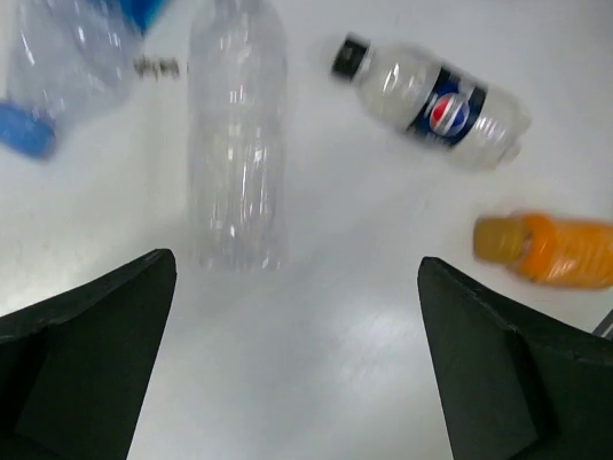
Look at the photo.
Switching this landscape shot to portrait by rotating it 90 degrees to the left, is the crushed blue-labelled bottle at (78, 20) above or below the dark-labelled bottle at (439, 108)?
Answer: below
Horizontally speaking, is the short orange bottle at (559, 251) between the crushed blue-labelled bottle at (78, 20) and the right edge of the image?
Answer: yes
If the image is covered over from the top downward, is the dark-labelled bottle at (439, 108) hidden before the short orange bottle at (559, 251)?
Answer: yes
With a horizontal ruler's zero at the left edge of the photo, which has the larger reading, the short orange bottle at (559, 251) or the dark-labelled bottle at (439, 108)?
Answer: the short orange bottle
